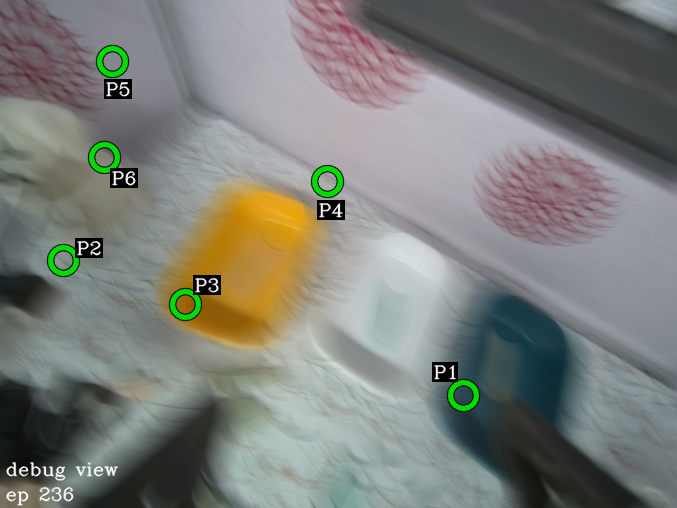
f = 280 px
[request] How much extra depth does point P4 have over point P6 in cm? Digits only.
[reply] 14.5
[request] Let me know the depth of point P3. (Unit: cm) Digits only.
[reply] 45.9
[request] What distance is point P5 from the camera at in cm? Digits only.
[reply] 54.2
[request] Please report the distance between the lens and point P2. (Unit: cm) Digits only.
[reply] 49.8
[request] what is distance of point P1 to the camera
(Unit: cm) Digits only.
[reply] 44.7
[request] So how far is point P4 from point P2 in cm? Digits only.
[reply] 47.1
